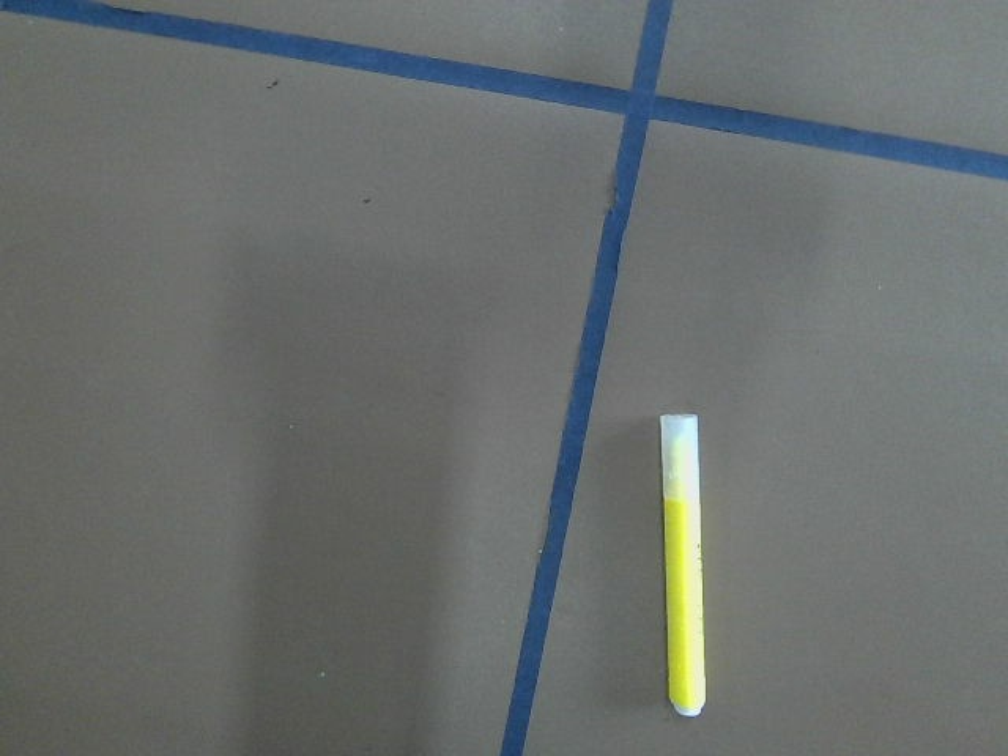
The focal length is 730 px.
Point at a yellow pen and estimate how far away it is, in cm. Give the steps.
Position in the image: (682, 566)
Edges: (679, 414), (687, 715)
Span in pixels = sqrt((687 - 679)^2 + (715 - 414)^2) = 301 px
Physical span: about 13.3 cm
Depth = focal length * physical span / span in pixels = 730 * 13.3 / 301 = 32.3 cm
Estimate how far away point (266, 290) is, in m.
0.327
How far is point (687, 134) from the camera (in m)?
0.312
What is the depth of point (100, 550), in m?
0.340
